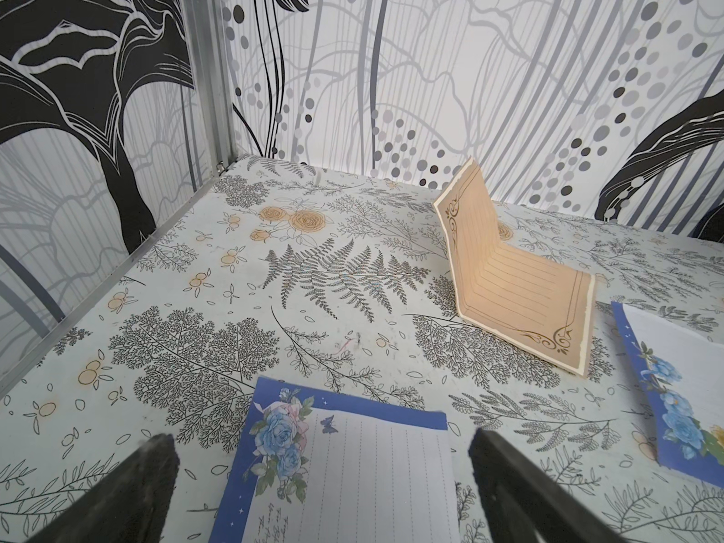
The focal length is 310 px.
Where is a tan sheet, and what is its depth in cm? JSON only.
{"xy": [524, 297], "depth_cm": 28.2}
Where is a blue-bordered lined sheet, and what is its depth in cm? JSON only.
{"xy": [342, 469], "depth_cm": 17.5}
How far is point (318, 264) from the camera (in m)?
0.30
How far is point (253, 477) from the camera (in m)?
0.17
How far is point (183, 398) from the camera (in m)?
0.20
